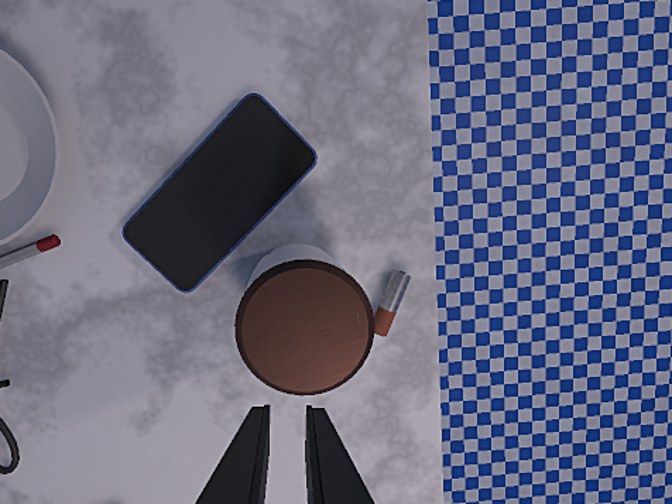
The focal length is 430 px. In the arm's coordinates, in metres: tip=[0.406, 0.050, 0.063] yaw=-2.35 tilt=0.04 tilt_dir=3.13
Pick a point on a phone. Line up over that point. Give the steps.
Phone: pixel (220, 194)
Where the gripper would land: (283, 311)
Offset right in the image: about -0.046 m
Offset up in the image: about 0.062 m
Image right, in the arm's axes = (cos(yaw), sin(yaw)) = (cos(-2.35), sin(-2.35)) = (-0.703, -0.711)
Image up, in the arm's axes = (-sin(yaw), cos(yaw)) = (0.711, -0.703)
Move = offset right * image right + offset up * image up = -0.046 * (-0.703, -0.711) + 0.062 * (0.711, -0.703) = (0.076, -0.011) m
Goal = tip + move = (0.406, 0.050) + (0.076, -0.011) = (0.482, 0.039) m
Distance to move = sqrt(0.076^2 + (-0.011)^2) = 0.077 m
Lined up to begin with (within 0.02 m)? 0.077 >= 0.02, so no
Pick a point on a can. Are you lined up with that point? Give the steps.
Can: pixel (304, 322)
Where the gripper would land: (283, 311)
Offset right in the image: about 0.011 m
Offset up in the image: about -0.006 m
Image right, in the arm's axes = (cos(yaw), sin(yaw)) = (cos(-2.35), sin(-2.35)) = (-0.703, -0.711)
Image up, in the arm's axes = (-sin(yaw), cos(yaw)) = (0.711, -0.703)
Move = offset right * image right + offset up * image up = 0.011 * (-0.703, -0.711) + (-0.006) * (0.711, -0.703) = (-0.012, -0.004) m
Goal = tip + move = (0.406, 0.050) + (-0.012, -0.004) = (0.394, 0.046) m
Distance to move = sqrt((-0.012)^2 + (-0.004)^2) = 0.013 m
Lined up (within 0.02 m)? 0.013 < 0.02, so yes
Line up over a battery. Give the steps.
Battery: pixel (390, 302)
Where the gripper would land: (283, 311)
Offset right in the image: about 0.081 m
Offset up in the image: about -0.016 m, after correcting for the viewing angle (in raw pixels, the point is above the landing spot)
Image right, in the arm's axes = (cos(yaw), sin(yaw)) = (cos(-2.35), sin(-2.35)) = (-0.703, -0.711)
Image up, in the arm's axes = (-sin(yaw), cos(yaw)) = (0.711, -0.703)
Move = offset right * image right + offset up * image up = 0.081 * (-0.703, -0.711) + (-0.016) * (0.711, -0.703) = (-0.068, -0.046) m
Goal = tip + move = (0.406, 0.050) + (-0.068, -0.046) = (0.338, 0.004) m
Distance to move = sqrt((-0.068)^2 + (-0.046)^2) = 0.082 m
Lined up to begin with (within 0.02 m)? 0.082 >= 0.02, so no
